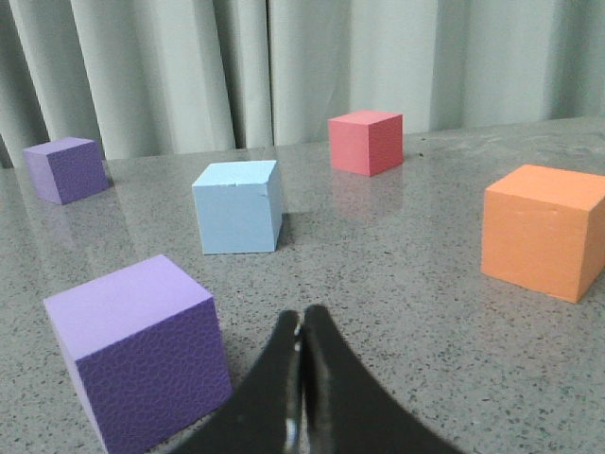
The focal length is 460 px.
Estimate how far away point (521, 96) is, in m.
0.686
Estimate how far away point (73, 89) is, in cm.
70.0
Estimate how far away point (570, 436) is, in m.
0.201
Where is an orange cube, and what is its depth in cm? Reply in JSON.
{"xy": [543, 212], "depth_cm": 27.6}
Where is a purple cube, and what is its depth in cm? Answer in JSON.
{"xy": [137, 331], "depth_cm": 19.5}
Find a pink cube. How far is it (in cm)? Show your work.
Position in the image: (366, 137)
Edges: (330, 144), (402, 142)
Apparent size = sqrt((402 - 330)^2 + (144 - 142)^2) = 72 px
True size ≈ 8.4 cm
Distance from the camera = focal length * true size / apparent size = 460 * 8.4 / 72 = 53.7 cm
